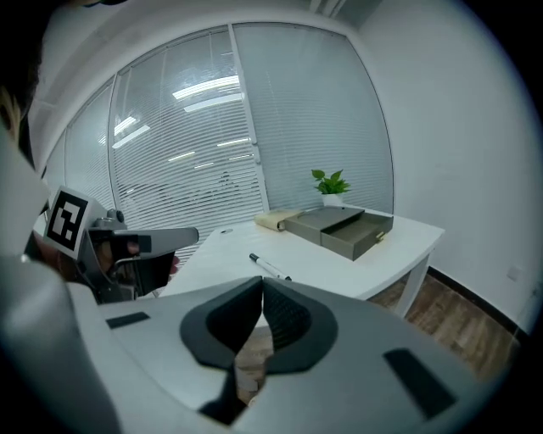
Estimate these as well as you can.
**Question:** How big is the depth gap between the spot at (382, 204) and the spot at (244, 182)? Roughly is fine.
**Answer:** 151 mm

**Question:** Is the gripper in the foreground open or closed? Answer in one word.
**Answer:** Closed

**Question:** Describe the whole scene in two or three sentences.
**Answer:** A white desk stands in a room with white walls, a wood-look floor and large windows or glass panels covered by blinds. On the desk are a pen, box-like items and a green potted plant. Black gripper fingers are in the foreground, and another device with a black-and-white square marker is at the left.

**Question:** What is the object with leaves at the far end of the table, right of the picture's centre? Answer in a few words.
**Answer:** A green potted plant

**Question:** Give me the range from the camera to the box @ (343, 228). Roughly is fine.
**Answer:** 390 mm

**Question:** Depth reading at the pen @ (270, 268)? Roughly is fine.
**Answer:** 263 mm

